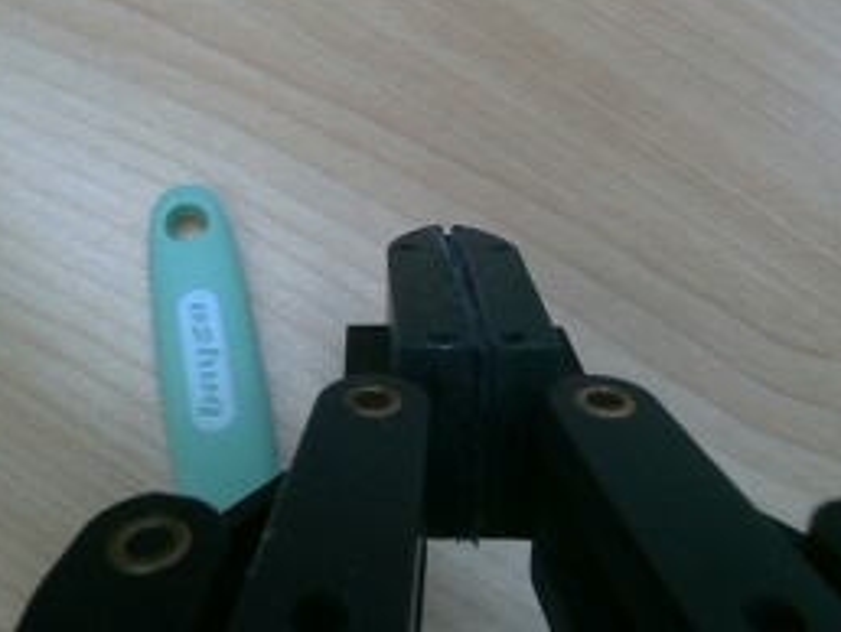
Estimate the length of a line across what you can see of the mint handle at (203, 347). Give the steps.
True span ≈ 1.6 cm
Endpoints: (159, 355), (255, 339)
Span in the image = √((255 − 159)² + (355 − 339)²) = 97 px
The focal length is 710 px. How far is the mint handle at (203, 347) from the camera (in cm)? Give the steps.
Depth = focal length × true span ÷ span in the image = 710 × 1.6 ÷ 97 = 11.7 cm
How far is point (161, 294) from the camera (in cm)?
12.4
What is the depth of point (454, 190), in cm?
14.5
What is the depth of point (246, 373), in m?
0.121
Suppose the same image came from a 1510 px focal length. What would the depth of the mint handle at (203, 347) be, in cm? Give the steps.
Depth = focal length × true span ÷ span in the image = 1510 × 1.6 ÷ 97 = 24.9 cm
